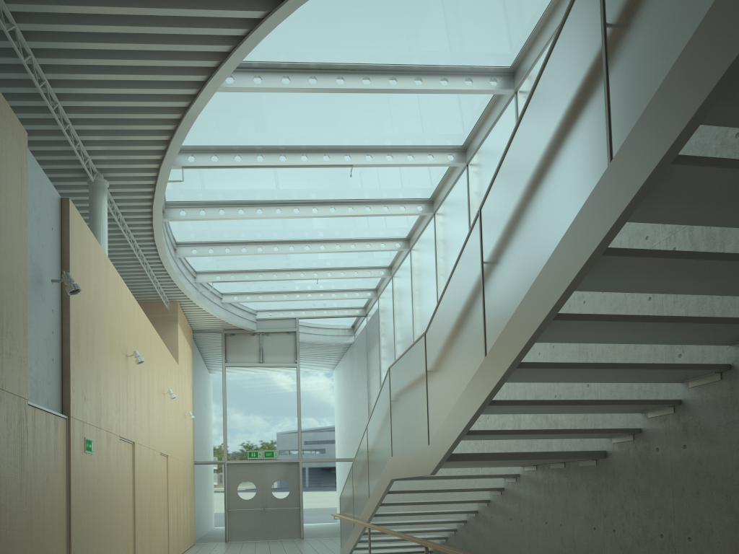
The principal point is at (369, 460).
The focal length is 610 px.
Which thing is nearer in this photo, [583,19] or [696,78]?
[696,78]

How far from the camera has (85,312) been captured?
20.4 ft

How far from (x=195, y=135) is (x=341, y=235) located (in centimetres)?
424

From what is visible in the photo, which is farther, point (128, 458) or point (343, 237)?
point (343, 237)

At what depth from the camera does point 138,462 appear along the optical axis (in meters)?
8.78

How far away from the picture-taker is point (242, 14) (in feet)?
16.9

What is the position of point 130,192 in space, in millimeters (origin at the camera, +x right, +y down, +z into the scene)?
(-3208, -3609, 8245)

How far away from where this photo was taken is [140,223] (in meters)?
9.30

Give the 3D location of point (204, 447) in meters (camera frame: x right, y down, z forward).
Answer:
(-4.37, -0.34, 16.26)

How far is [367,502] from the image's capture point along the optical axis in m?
8.32

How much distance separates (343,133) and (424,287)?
3.58 metres

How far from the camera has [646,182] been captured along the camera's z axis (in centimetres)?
227

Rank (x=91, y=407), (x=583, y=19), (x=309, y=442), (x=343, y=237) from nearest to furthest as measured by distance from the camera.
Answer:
(x=583, y=19) → (x=91, y=407) → (x=343, y=237) → (x=309, y=442)

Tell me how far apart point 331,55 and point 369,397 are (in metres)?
10.7

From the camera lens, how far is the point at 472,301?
164 inches

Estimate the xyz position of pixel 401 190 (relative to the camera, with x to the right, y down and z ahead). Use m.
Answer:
(0.52, -4.39, 9.96)

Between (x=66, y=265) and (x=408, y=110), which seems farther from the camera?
(x=408, y=110)

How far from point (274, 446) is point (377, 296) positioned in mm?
4809

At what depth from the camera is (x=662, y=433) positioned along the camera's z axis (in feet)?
15.2

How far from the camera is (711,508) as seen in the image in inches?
163

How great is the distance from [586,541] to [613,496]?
2.08 feet

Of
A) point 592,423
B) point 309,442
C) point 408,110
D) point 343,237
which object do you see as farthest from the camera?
point 309,442

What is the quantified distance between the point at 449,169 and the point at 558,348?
4652 mm
